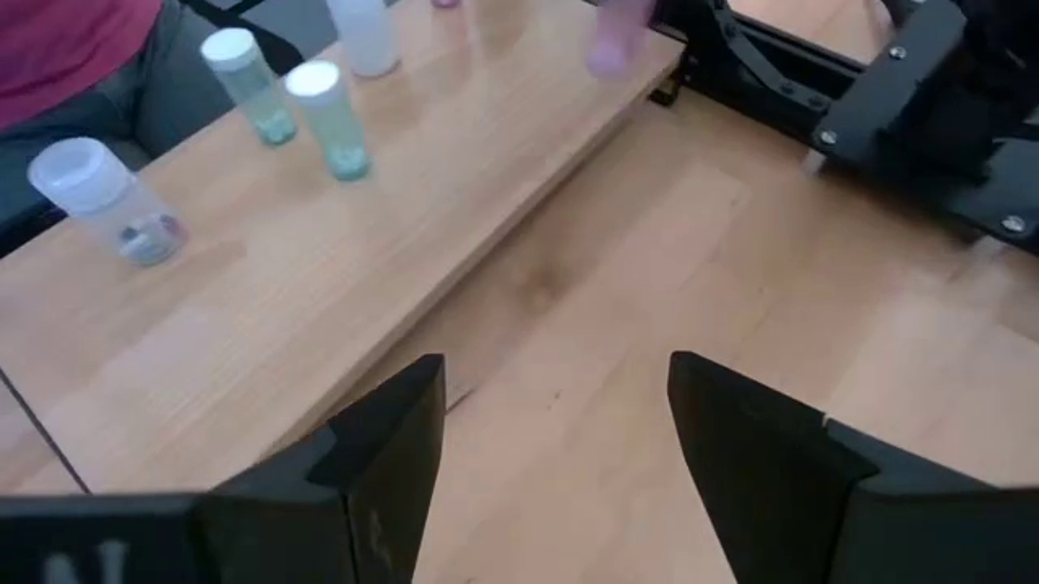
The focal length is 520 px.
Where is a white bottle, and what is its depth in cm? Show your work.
Pixel: (374, 51)
Edges: (342, 42), (391, 25)
Span in the image = sqrt((391 - 342)^2 + (42 - 25)^2) = 52 px
Actual span ≈ 3.3 cm
Distance from the camera = focal length * actual span / span in the image = 520 * 3.3 / 52 = 33.0 cm
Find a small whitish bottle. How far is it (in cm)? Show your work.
Pixel: (315, 86)
Edges: (305, 64), (361, 176)
Span in the image = sqrt((361 - 305)^2 + (176 - 64)^2) = 125 px
Actual span ≈ 6.4 cm
Distance from the camera = focal length * actual span / span in the image = 520 * 6.4 / 125 = 26.6 cm
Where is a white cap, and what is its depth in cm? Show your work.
Pixel: (229, 47)
Edges: (207, 61), (253, 37)
Span in the image = sqrt((253 - 207)^2 + (61 - 37)^2) = 52 px
Actual span ≈ 2.6 cm
Distance from the camera = focal length * actual span / span in the image = 520 * 2.6 / 52 = 26.0 cm
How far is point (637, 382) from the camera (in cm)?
27.8
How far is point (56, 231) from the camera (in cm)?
28.7
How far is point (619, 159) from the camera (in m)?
0.360
